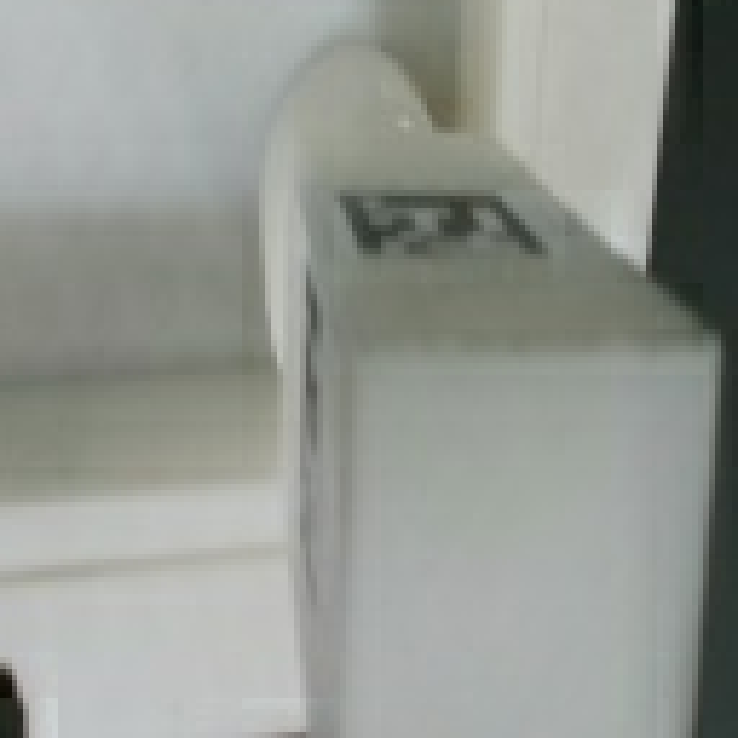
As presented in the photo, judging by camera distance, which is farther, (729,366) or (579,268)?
(729,366)

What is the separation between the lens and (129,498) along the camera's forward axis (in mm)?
147

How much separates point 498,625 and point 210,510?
0.083 metres

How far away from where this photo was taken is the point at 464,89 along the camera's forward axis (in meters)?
0.159

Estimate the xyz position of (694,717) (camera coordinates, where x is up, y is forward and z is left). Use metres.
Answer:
(-0.044, 0.211, -0.073)

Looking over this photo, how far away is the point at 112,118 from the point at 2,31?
0.75 inches

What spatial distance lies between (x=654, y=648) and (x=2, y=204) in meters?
0.121

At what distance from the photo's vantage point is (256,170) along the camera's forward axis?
162 millimetres

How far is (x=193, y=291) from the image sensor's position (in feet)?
0.541

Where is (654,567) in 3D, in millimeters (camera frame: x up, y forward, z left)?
(-9, 74, -23)

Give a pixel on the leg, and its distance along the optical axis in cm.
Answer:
(498, 590), 7.2 cm

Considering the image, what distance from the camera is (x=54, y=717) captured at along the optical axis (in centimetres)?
14.7

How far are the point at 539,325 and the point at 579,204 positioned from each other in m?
0.076

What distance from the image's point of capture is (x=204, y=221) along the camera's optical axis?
0.533 ft

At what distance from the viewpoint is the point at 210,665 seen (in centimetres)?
15.1

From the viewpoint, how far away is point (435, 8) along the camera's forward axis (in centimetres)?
16.0

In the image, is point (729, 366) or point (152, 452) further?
point (729, 366)
